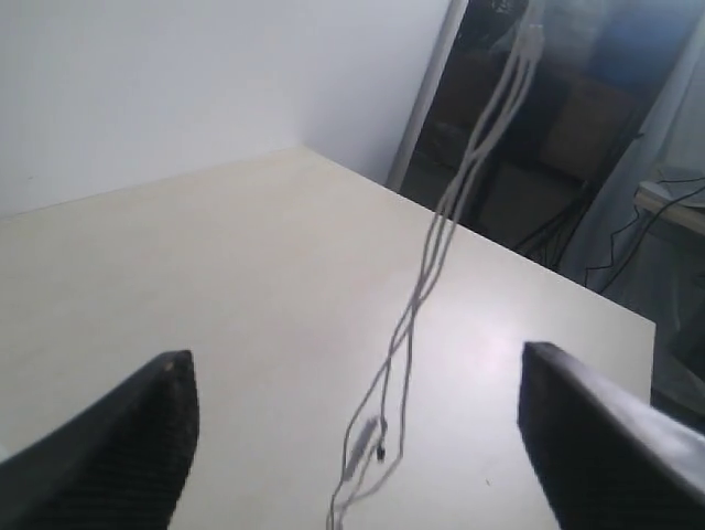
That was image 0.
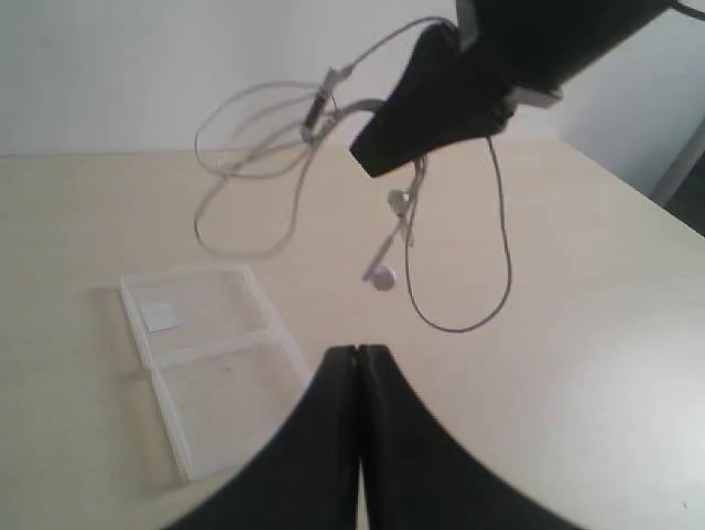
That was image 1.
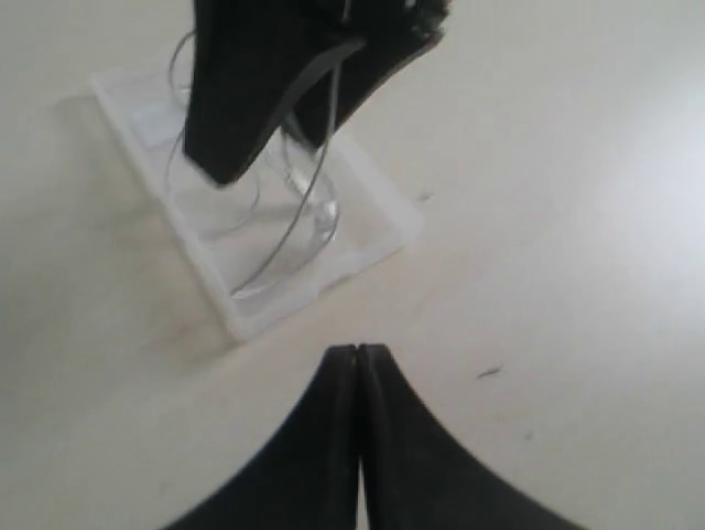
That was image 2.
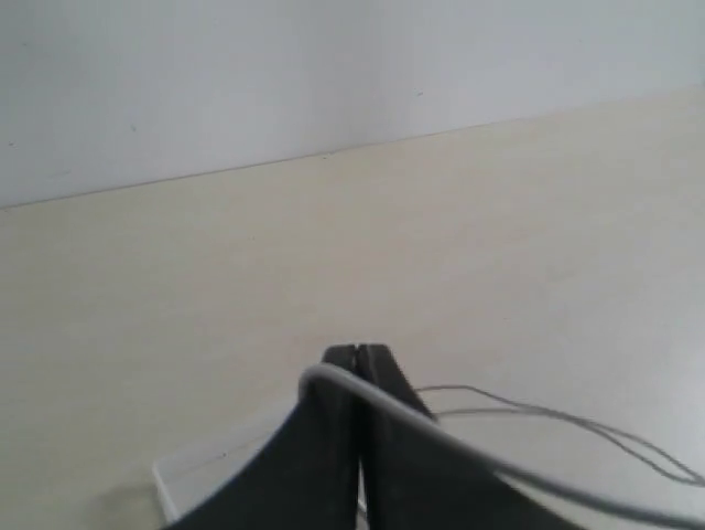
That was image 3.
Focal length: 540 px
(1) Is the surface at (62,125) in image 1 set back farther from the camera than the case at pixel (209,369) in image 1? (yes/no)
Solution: yes
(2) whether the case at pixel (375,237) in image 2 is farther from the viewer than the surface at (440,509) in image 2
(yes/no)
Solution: yes
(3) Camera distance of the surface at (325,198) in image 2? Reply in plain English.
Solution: 12.4 in, roughly.
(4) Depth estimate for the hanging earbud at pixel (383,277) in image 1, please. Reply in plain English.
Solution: Maybe 22.2 in.
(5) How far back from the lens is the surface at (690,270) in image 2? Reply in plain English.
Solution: I'd say 12.4 in.
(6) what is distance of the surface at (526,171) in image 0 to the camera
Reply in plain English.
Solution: Roughly 93.9 in.
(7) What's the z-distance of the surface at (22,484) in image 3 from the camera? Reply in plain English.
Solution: 8.2 in from the camera.
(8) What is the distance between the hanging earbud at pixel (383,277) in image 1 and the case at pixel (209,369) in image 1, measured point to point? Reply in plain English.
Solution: Just about 8.3 in.
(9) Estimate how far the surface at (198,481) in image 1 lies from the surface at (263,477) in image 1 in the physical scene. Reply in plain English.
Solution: Estimated: 12.6 in.
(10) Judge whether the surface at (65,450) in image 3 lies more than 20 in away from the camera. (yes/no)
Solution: no
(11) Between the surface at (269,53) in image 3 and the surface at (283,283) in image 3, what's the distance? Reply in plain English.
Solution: Close to 6.3 in.
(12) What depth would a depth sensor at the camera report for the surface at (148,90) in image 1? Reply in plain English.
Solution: I'd say 22.8 in.
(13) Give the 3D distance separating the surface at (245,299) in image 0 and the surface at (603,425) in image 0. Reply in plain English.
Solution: Estimated: 21.5 in.
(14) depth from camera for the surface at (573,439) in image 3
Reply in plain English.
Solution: Looks like 10.4 in.
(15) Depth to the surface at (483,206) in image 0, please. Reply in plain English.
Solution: About 100.3 in.
